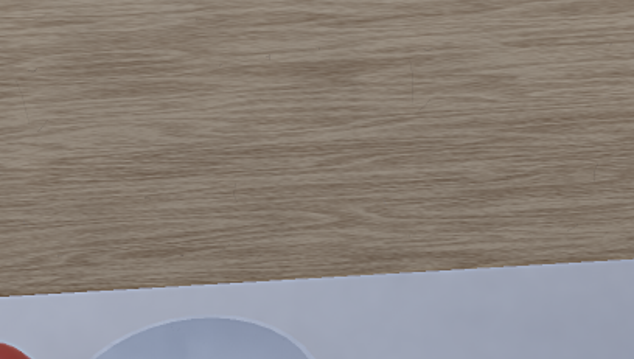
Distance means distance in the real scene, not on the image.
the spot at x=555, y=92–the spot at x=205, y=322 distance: 17.4in.
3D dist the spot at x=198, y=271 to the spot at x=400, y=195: 8.0in.
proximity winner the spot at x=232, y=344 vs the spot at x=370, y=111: The spot at x=232, y=344.
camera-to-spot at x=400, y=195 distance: 39.7in.
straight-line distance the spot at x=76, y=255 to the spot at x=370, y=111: 12.0in.
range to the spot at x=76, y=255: 41.0in.
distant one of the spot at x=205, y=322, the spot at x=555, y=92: The spot at x=555, y=92.
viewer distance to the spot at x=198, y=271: 41.5in.
